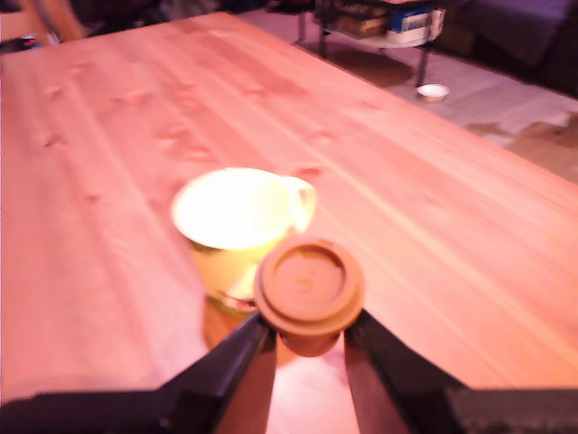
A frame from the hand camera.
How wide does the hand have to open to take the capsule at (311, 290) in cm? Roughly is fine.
3
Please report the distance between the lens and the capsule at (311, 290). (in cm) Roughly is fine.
10
